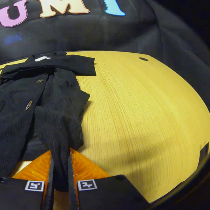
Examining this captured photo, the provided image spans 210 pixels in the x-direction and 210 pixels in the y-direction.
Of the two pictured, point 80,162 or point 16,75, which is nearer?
point 80,162

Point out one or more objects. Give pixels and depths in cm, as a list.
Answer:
- garment [7, 117]: 14.6 cm

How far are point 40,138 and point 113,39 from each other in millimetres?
896

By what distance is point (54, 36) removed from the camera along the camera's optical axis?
23.85 inches

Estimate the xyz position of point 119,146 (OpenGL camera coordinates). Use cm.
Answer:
(2.6, -6.6, -15.6)

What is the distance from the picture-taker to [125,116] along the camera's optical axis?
0.206 m

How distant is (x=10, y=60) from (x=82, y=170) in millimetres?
996

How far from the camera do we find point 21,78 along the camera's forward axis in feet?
0.875

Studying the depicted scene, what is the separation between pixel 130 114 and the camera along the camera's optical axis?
21.0 centimetres

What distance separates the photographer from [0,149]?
99 millimetres

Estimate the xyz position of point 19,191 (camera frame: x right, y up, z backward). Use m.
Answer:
(-0.048, -0.068, -0.035)

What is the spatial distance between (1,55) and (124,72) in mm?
935

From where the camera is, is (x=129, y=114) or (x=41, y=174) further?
(x=129, y=114)

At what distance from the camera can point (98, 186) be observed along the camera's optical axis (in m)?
0.061

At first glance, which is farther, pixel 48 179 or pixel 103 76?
pixel 103 76

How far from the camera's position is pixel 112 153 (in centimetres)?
14.5

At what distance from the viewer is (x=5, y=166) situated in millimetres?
85

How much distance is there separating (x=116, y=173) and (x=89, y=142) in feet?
0.221
